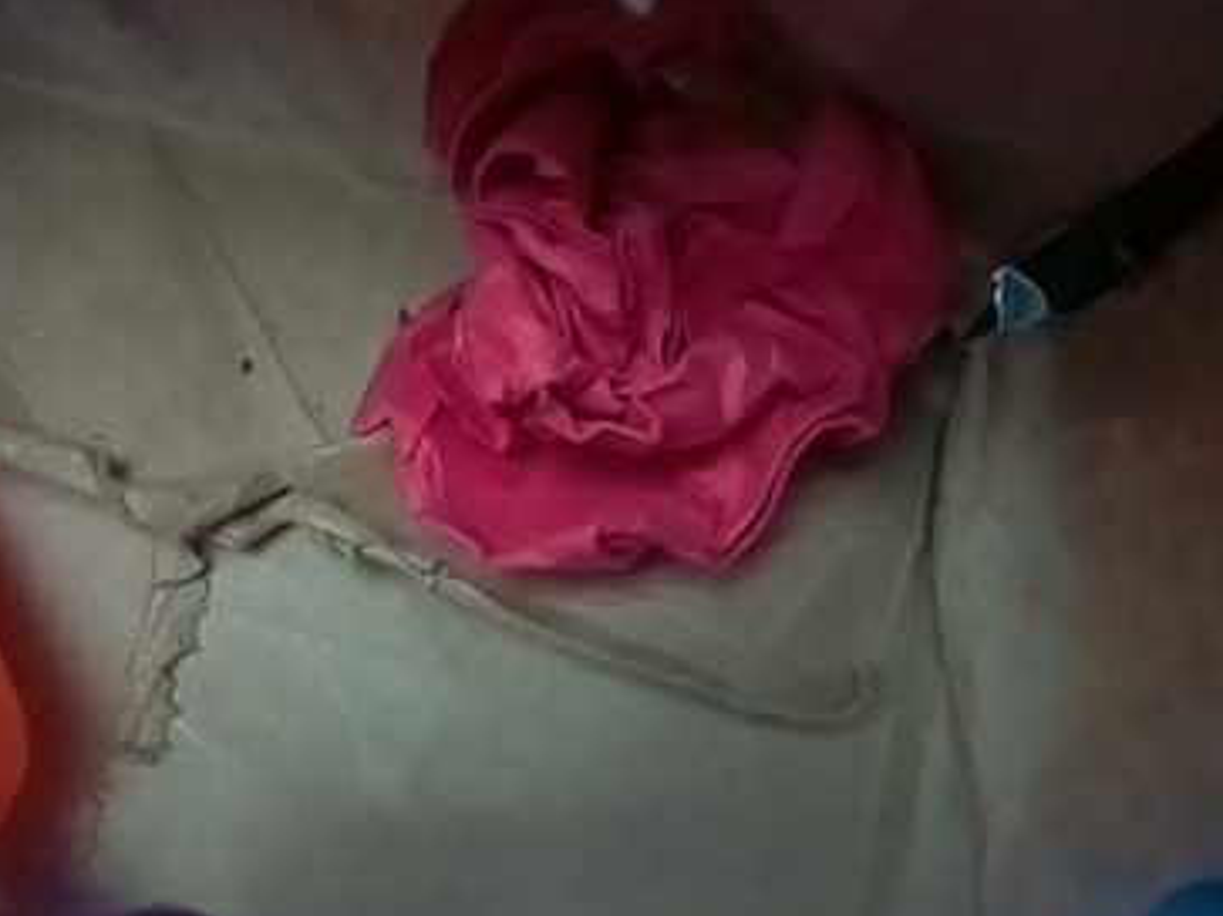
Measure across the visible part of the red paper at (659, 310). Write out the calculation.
Real size ≈ 5.4 cm
Opposite edges: (605, 565), (724, 12)
Size in pixels = √((724 - 605)² + (565 - 12)²) = 566 px
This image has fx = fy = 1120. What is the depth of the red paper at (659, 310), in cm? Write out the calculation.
Distance = focal length · real size / size in pixels = 1120 · 5.4 / 566 = 10.7 cm
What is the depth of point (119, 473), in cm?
12.2
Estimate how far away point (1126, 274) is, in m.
0.11
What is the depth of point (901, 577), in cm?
13.9
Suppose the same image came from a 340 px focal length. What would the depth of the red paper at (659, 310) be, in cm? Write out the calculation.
Distance = focal length · real size / size in pixels = 340 · 5.4 / 566 = 3.2 cm
